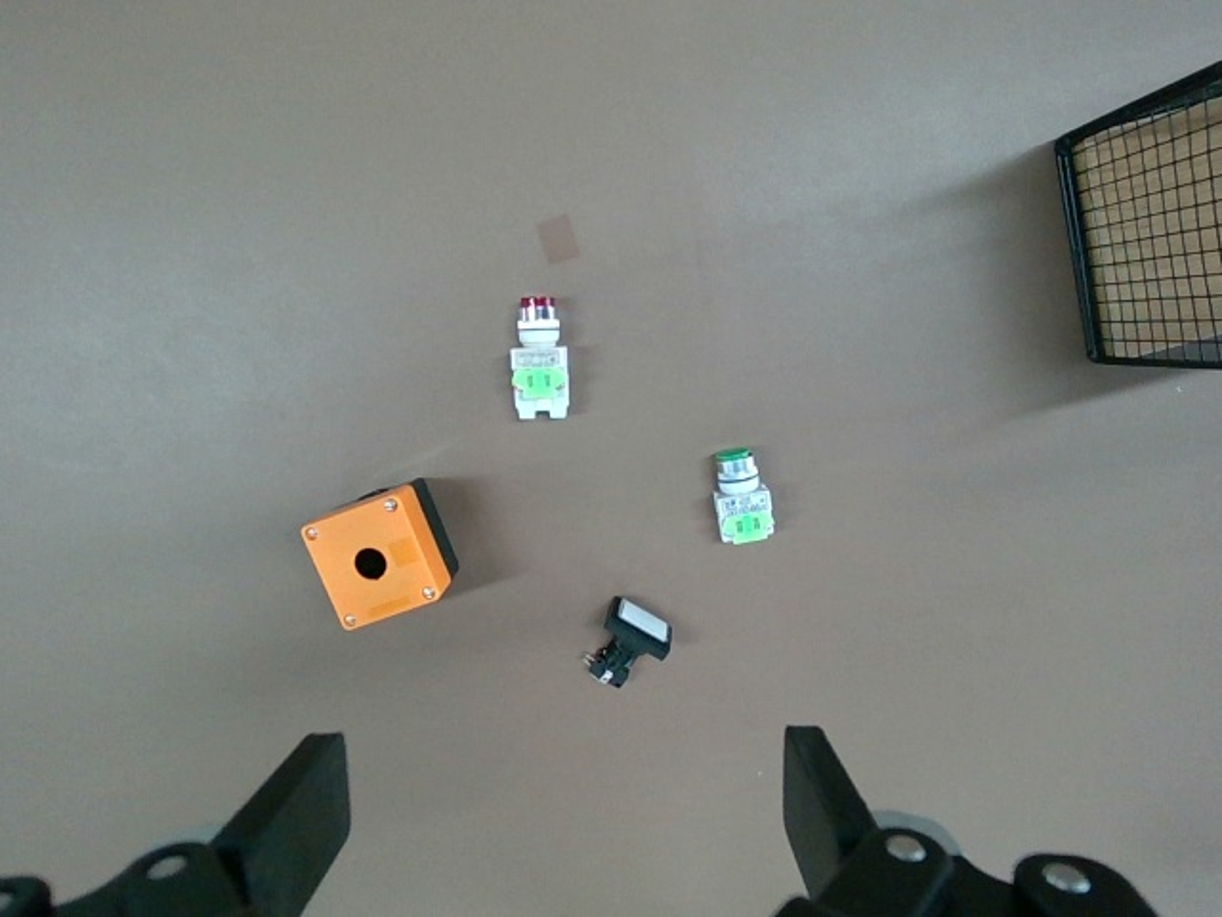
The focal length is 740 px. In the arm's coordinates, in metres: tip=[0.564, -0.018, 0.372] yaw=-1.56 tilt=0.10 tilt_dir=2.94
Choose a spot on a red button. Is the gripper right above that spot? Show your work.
Red button: pixel (537, 360)
Spot straight below the gripper: (613, 456)
Gap right in the image ≈ -0.049 m
Gap up in the image ≈ 0.072 m
Image right, in the arm's axes = (cos(yaw), sin(yaw)) = (cos(-1.56), sin(-1.56)) = (0.011, -1.000)
Image up, in the arm's axes = (-sin(yaw), cos(yaw)) = (1.000, 0.011)
Move = gap right × image right + gap up × image up = -0.049 × (0.011, -1.000) + 0.072 × (1.000, 0.011) = (0.071, 0.050) m
Target = tip + move = (0.564, -0.018) + (0.071, 0.050) = (0.635, 0.032) m
Distance to move = √(0.071² + 0.050²) = 0.087 m
Lined up (within 0.02 m)? 0.087 ≥ 0.02, so no
